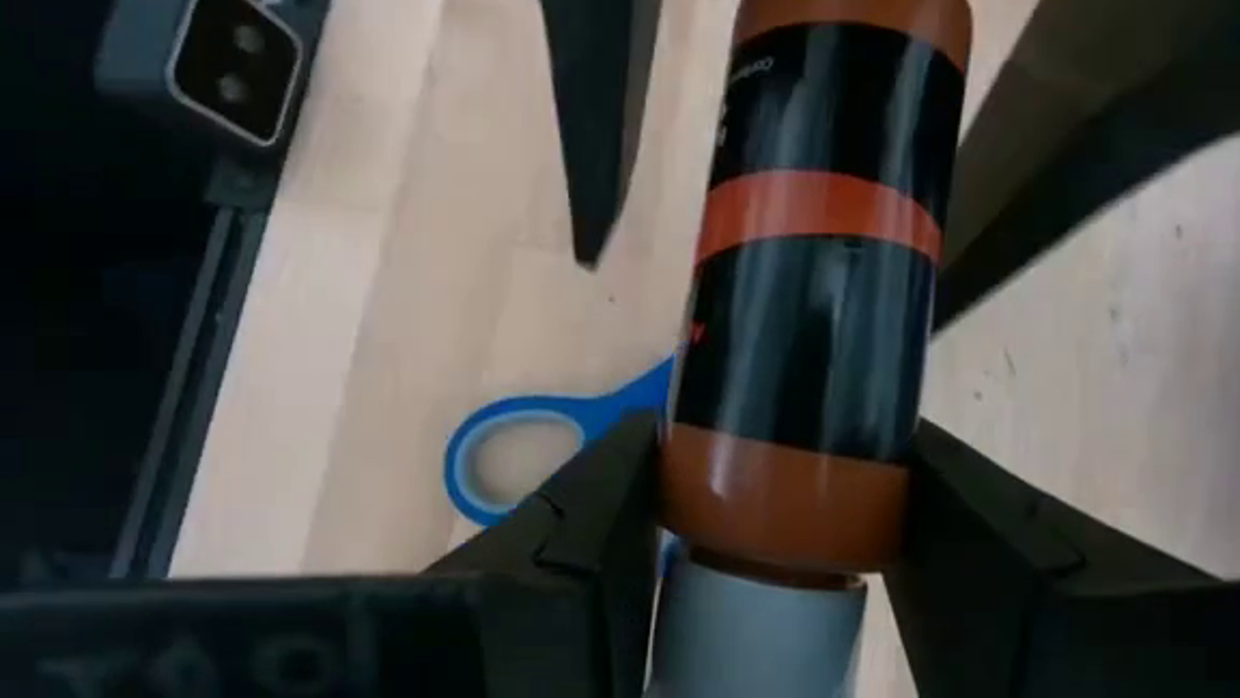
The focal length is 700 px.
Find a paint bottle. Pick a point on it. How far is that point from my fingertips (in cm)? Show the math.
Where the fingertips would meet: at (758, 432), depth ≈ 10.9 cm
Paint bottle: at (786, 449), depth ≈ 7.2 cm
Forward = object depth − fingertip depth = 7.2 − 10.9 = -3.7 cm
Right of the fingertips ≈ -0.1 cm
Down from the fingertips ≈ -0.5 cm
Straight-line distance = √(forward² + right² + down²) = √((-3.7)² + (-0.1)² + (-0.5)²) = 3.7 cm
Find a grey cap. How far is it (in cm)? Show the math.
Location: (758, 640)
Edges: (658, 624), (858, 652)
Size in pixels = √((858 − 658)² + (652 − 624)²) = 202 px
Actual size ≈ 2.2 cm
Distance from the camera = focal length × actual size ÷ size in pixels = 700 × 2.2 ÷ 202 = 7.6 cm
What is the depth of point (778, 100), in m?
0.080
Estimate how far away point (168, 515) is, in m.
0.225
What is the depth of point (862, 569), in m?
0.075
